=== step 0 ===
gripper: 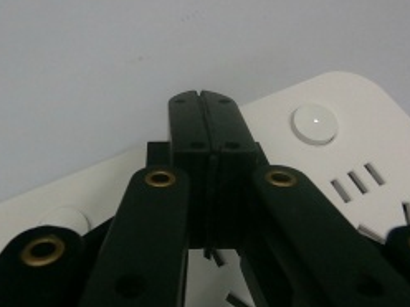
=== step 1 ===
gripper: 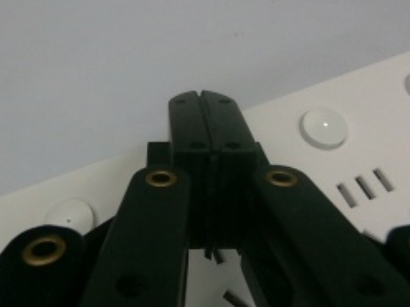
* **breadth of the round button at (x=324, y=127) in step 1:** 16 mm
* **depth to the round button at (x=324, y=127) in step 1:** 116 mm
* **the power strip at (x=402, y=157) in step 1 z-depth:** 112 mm
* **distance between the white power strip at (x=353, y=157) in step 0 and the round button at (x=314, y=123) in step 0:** 16 mm
